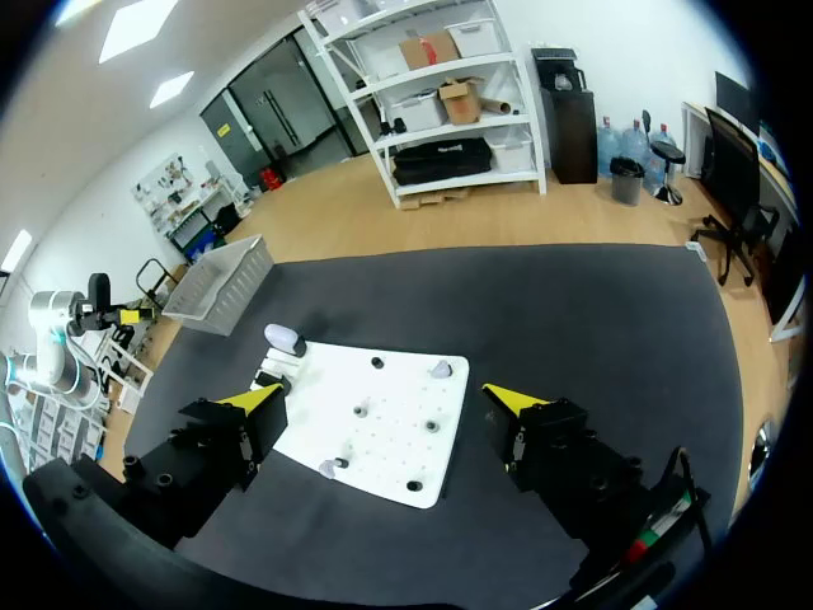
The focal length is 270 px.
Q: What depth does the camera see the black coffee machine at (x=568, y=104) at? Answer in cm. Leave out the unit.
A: 109.1
